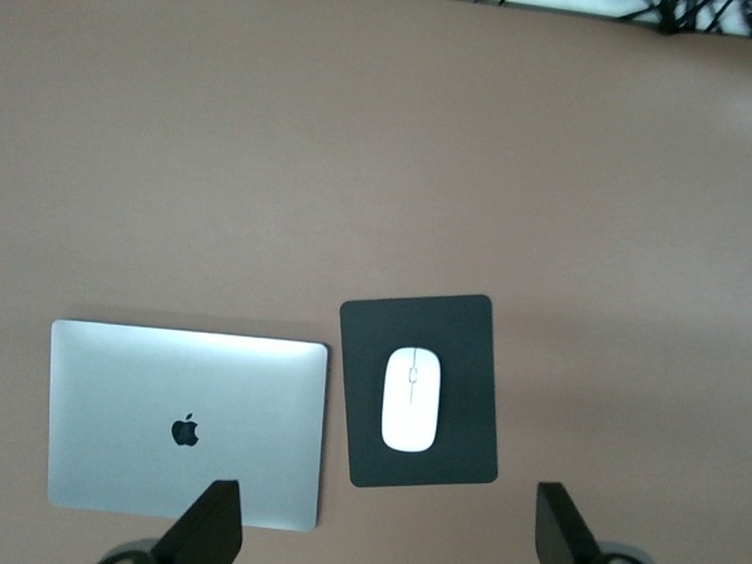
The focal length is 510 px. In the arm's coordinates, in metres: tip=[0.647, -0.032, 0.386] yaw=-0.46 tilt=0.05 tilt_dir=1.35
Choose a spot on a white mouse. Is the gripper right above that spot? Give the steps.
White mouse: at (413, 369)
Spot straight below the gripper: (415, 361)
Offset right in the picture ~ -0.003 m
Offset up in the picture ~ -0.008 m
Picture right, in the arm's axes = (cos(yaw), sin(yaw)) = (cos(-0.46), sin(-0.46)) = (0.896, -0.444)
Picture up, in the arm's axes = (-sin(yaw), cos(yaw)) = (0.444, 0.896)
Move = offset right * picture right + offset up * picture up = -0.003 * (0.896, -0.444) + (-0.008) * (0.444, 0.896) = (-0.006, -0.006) m
Target = tip + move = (0.647, -0.032) + (-0.006, -0.006) = (0.641, -0.038) m
Length of the move = sqrt((-0.006)**2 + (-0.006)**2) = 0.008 m
Lined up (within 0.02 m)? 0.008 < 0.02, so yes
